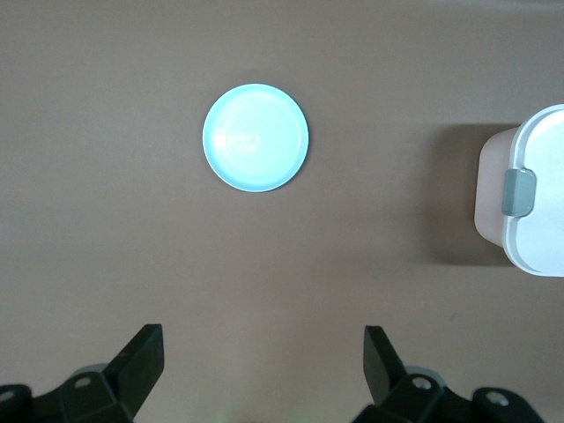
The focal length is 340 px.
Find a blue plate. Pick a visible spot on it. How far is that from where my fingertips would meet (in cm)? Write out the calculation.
Where the fingertips would meet: at (263, 344), depth ≈ 16.4 cm
Blue plate: at (256, 127), depth ≈ 60.2 cm
Forward = object depth − fingertip depth = 60.2 − 16.4 = 43.8 cm
Right of the fingertips ≈ -4.0 cm
Down from the fingertips ≈ -21.7 cm
Total distance = √(forward² + right² + down²) = √(43.8² + (-4.0)² + (-21.7)²) = 49.0 cm
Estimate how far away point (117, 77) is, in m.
0.601
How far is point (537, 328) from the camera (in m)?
0.652
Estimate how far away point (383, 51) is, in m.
0.587
